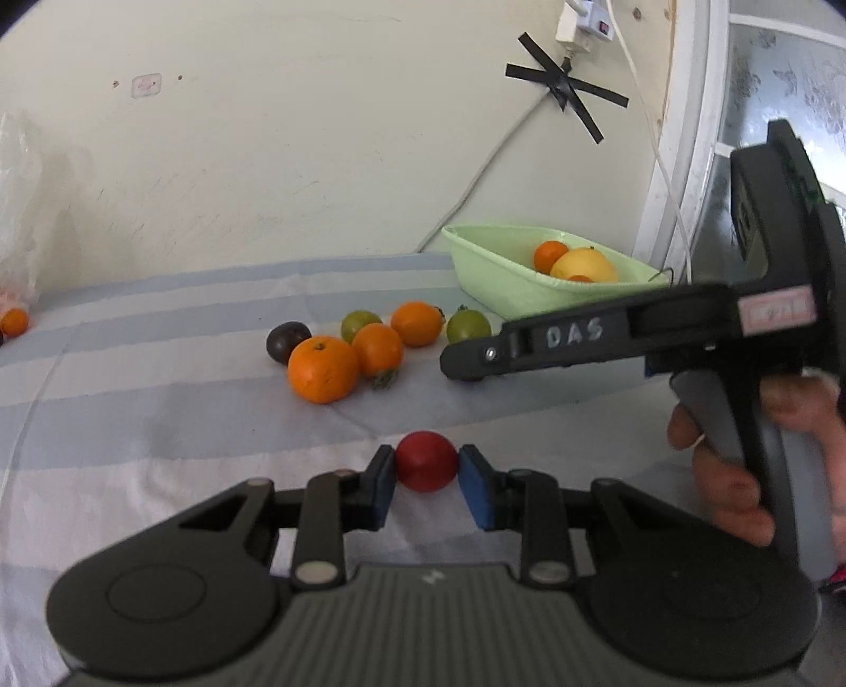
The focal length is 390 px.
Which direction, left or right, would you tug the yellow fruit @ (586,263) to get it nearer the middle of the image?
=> left
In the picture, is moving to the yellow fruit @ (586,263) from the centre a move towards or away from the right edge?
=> towards
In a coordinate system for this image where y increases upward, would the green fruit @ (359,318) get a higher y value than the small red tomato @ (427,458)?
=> yes
